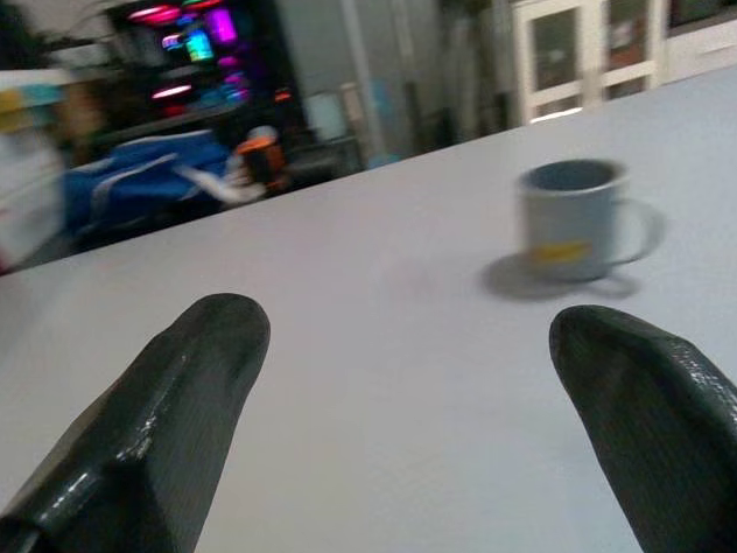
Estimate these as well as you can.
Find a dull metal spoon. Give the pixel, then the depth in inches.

Not in frame

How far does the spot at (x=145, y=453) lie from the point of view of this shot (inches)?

About 2.3in

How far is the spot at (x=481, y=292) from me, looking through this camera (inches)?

About 15.6in

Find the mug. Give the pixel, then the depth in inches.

(x=574, y=218), 13.5in

